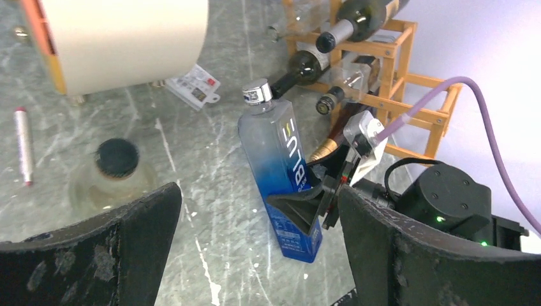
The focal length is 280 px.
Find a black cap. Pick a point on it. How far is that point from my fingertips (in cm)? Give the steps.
Where the fingertips would meet: pixel (258, 187), depth ≈ 14.9 cm
Black cap: pixel (117, 153), depth ≈ 19.6 cm
Forward = object depth − fingertip depth = 19.6 − 14.9 = 4.7 cm
Right of the fingertips ≈ -10.3 cm
Down from the fingertips ≈ -1.8 cm
Straight-line distance = √(forward² + right² + down²) = √(4.7² + (-10.3)² + (-1.8)²) = 11.5 cm
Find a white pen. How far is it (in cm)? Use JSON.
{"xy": [21, 118], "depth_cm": 37.4}
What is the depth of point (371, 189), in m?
0.339
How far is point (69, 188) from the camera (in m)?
0.383
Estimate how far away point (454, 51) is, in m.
0.655
